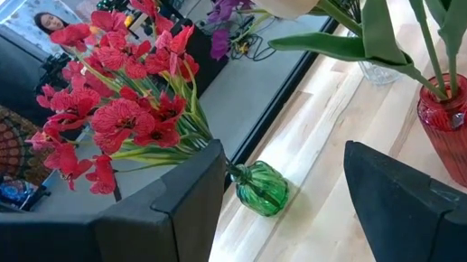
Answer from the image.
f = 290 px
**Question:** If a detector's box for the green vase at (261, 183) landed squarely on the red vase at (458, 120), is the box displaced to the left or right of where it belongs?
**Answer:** Right.

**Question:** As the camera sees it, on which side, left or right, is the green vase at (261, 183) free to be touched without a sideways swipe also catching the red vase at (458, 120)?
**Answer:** Left.

